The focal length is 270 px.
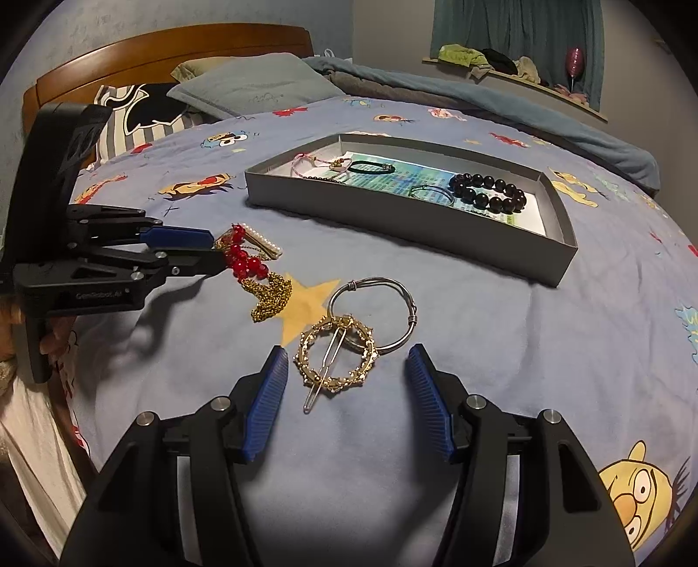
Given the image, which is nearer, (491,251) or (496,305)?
(496,305)

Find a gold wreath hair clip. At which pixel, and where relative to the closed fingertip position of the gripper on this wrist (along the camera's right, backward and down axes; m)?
[336, 356], offset (-0.006, 0.002, -0.003)

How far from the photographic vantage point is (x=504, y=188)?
26.3 cm

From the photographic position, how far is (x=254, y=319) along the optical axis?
146 mm

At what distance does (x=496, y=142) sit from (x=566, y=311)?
57.8cm

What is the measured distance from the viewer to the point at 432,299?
0.146 m

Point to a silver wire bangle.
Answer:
[372, 312]

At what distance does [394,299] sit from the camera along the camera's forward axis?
148 millimetres

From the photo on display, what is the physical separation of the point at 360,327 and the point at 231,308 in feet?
0.256

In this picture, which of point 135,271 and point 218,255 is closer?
point 135,271

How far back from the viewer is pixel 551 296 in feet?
0.461

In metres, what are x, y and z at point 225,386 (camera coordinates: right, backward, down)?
(-0.059, -0.116, 0.049)

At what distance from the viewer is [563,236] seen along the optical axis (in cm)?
15.6

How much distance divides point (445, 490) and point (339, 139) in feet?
1.332

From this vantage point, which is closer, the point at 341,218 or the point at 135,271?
the point at 135,271

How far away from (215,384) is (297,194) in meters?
0.162

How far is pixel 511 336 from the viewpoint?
12.2cm

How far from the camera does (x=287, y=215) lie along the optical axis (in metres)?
0.226

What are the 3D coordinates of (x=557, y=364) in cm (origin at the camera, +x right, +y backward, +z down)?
(10.9, -10.2, 4.0)
